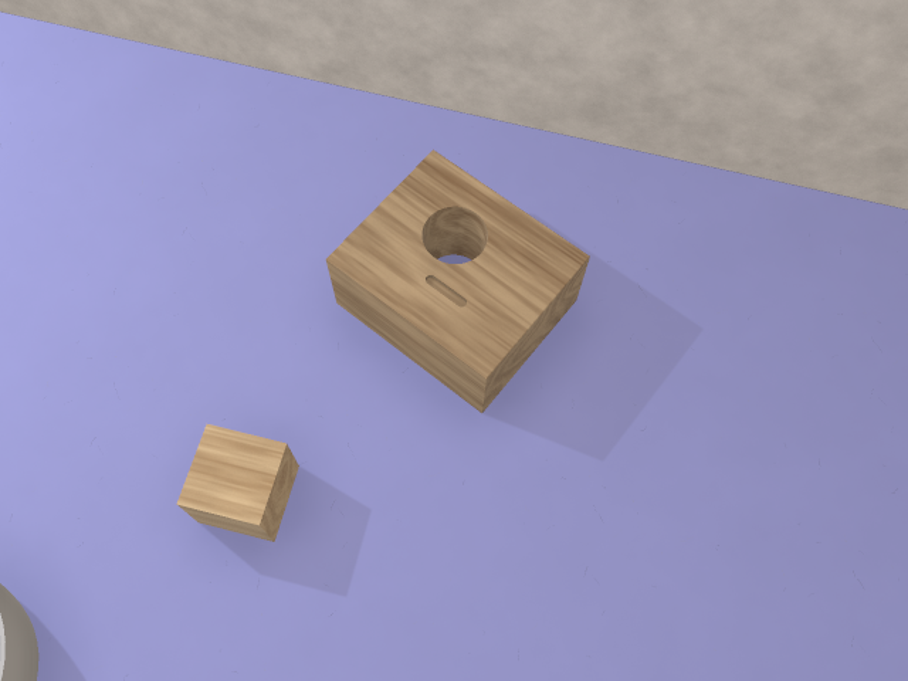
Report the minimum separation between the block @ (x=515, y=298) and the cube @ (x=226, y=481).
~103mm

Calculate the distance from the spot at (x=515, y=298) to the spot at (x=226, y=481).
~207mm

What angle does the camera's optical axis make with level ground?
~67 degrees

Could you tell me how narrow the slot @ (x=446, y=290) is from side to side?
~7mm

